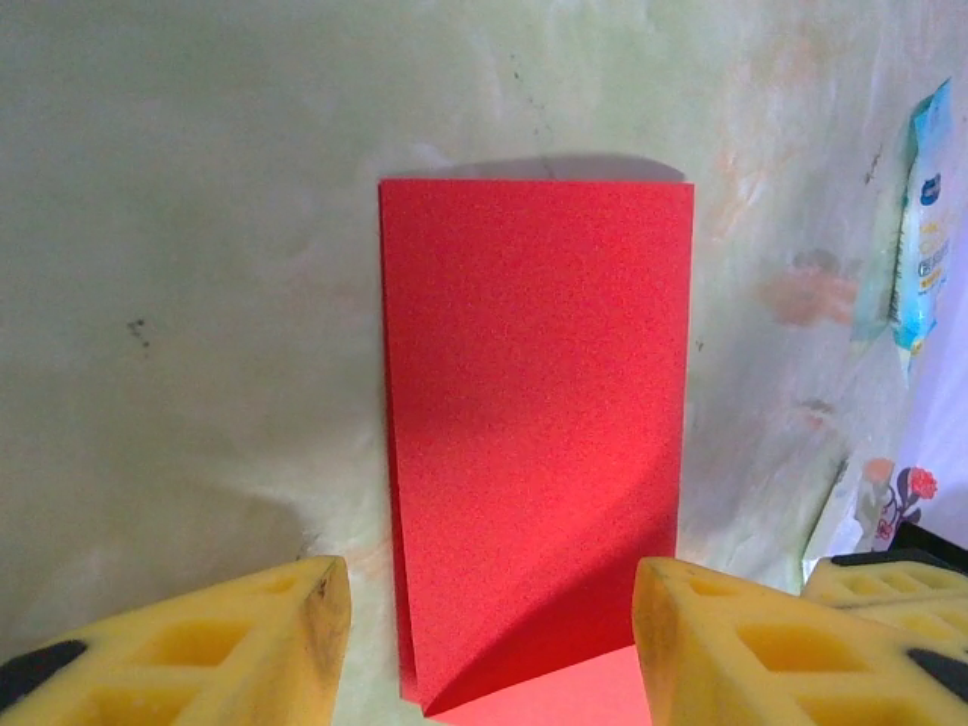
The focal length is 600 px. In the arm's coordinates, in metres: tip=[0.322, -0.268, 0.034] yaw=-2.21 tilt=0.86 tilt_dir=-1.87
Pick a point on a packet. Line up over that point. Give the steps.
Packet: pixel (920, 210)
Where the gripper would land: (416, 509)
Gap right in the picture ≈ 0.370 m
Gap up in the picture ≈ 0.053 m
Picture right, in the arm's axes = (cos(yaw), sin(yaw)) = (cos(-2.21), sin(-2.21)) = (-0.597, -0.803)
Picture up, in the arm's axes = (-sin(yaw), cos(yaw)) = (0.803, -0.597)
Move = gap right × picture right + gap up × picture up = 0.370 × (-0.597, -0.803) + 0.053 × (0.803, -0.597) = (-0.178, -0.329) m
New position = tip + move = (0.322, -0.268) + (-0.178, -0.329) = (0.144, -0.597) m
Distance to move = √((-0.178)² + (-0.329)²) = 0.374 m
Lined up before moving (within 0.02 m)? 0.374 ≥ 0.02, so no
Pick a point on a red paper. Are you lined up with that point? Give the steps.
Red paper: pixel (533, 409)
Where the gripper would land: (416, 509)
Gap right in the picture ≈ 0.029 m
Gap up in the picture ≈ 0.013 m
Picture right, in the arm's axes = (cos(yaw), sin(yaw)) = (cos(-2.21), sin(-2.21)) = (-0.597, -0.803)
Picture up, in the arm's axes = (-sin(yaw), cos(yaw)) = (0.803, -0.597)
Move = gap right × picture right + gap up × picture up = 0.029 × (-0.597, -0.803) + 0.013 × (0.803, -0.597) = (-0.007, -0.031) m
New position = tip + move = (0.322, -0.268) + (-0.007, -0.031) = (0.315, -0.299) m
Distance to move = √((-0.007)² + (-0.031)²) = 0.032 m
Lined up (within 0.02 m)? 0.032 ≥ 0.02, so no
